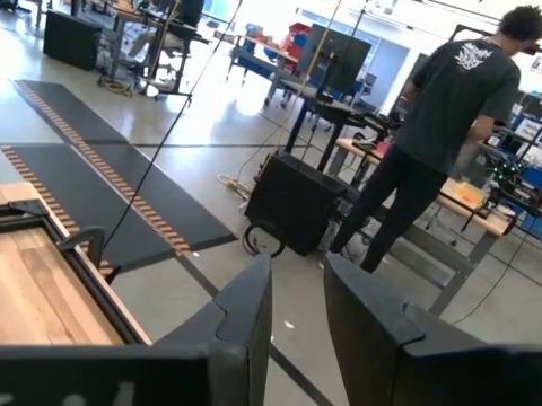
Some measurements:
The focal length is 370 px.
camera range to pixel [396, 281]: 2.94 metres
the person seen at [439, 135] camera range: 1.98 metres
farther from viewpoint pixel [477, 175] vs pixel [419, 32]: Pixel [419, 32]
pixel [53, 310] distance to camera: 0.61 metres
